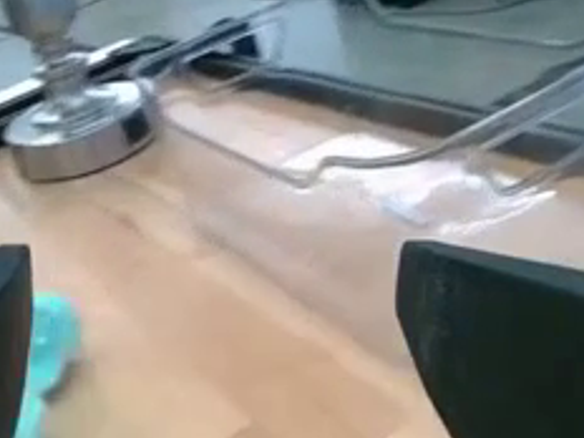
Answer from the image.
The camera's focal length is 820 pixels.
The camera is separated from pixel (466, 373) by 0.096 m.
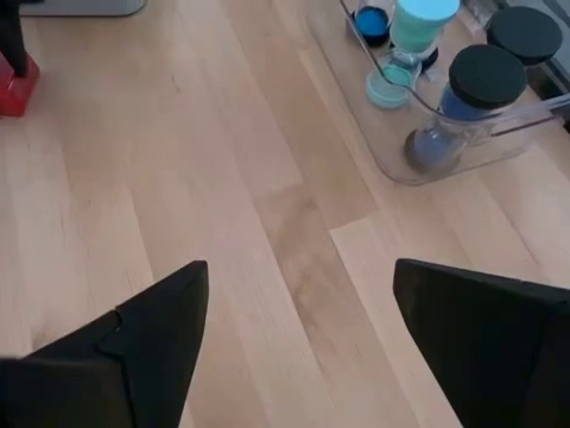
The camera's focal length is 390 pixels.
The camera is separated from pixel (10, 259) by 0.293 m.
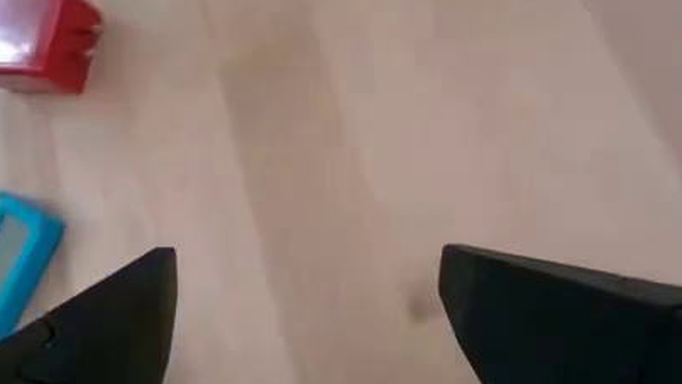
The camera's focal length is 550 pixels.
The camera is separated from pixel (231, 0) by 0.249 m.
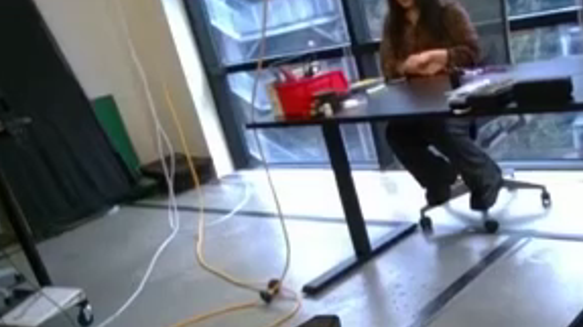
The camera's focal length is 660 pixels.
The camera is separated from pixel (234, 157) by 5.194 m.
